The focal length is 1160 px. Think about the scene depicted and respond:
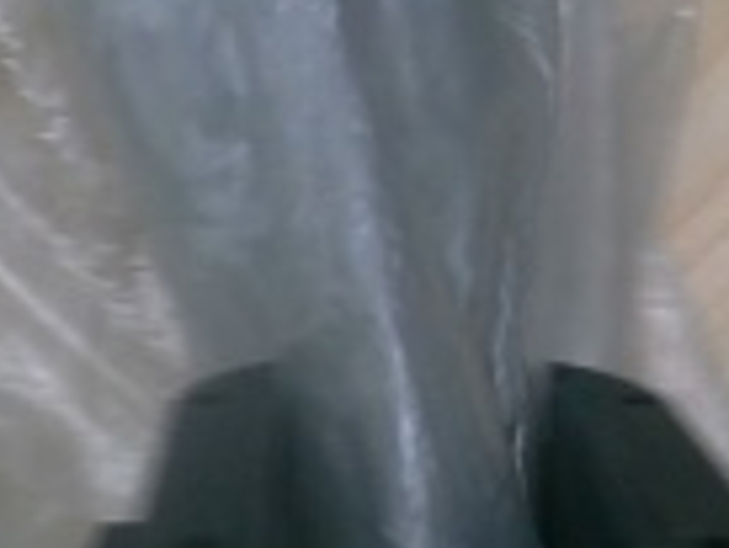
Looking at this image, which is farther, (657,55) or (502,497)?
(657,55)

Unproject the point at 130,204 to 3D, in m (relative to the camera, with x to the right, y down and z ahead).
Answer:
(-0.023, -0.007, 0.114)

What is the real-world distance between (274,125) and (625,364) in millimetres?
41

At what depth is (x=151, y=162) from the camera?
116mm

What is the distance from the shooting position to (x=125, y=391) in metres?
0.103

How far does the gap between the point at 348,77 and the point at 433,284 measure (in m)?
0.025

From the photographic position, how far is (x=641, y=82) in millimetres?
128

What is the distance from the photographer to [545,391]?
9.7 centimetres

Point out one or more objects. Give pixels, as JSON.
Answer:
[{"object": "clear plastic bag", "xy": [242, 156]}]

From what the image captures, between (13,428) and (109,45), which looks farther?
(109,45)

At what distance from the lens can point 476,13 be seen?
0.420 ft

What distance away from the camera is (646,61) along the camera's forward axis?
13.1 cm

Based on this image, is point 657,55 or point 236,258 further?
point 657,55

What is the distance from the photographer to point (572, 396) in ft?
0.308

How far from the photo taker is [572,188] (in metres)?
0.119

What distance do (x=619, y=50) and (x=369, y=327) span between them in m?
0.048

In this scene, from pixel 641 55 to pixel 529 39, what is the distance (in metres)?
0.013

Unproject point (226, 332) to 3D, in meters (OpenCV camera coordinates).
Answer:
(-0.013, 0.006, 0.107)
